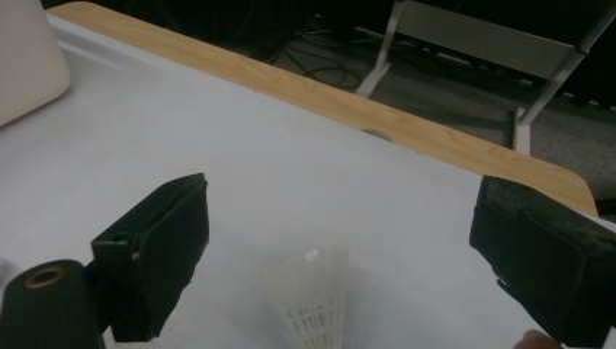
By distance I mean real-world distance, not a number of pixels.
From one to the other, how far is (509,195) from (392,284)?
178 mm

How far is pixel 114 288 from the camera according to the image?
0.062 m

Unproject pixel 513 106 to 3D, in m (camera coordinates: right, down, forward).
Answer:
(1.089, -0.355, 1.658)

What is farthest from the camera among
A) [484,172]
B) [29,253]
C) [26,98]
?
[484,172]

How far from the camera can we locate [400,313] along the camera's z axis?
0.732ft

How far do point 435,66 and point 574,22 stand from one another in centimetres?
62.5

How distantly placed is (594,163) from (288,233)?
1.800 metres

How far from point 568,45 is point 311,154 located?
1.532 meters

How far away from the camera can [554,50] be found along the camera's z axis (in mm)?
1319

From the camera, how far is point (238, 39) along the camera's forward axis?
1567 mm

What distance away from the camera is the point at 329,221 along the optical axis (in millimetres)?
268

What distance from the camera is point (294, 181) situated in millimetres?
292

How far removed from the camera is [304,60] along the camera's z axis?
67.14 inches

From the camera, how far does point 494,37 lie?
138.2 centimetres

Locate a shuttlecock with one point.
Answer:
(308, 298)

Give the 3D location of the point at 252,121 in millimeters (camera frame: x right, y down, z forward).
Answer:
(-60, -57, 340)

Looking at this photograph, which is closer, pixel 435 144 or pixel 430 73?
pixel 435 144

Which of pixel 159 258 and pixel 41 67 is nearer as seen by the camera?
pixel 159 258
